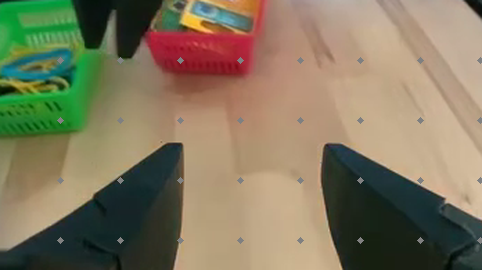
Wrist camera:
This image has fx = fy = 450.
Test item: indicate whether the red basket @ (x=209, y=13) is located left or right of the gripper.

left

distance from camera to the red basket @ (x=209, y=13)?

around 443mm

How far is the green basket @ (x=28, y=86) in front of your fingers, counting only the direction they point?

around 255mm

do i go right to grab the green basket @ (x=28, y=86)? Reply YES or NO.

NO

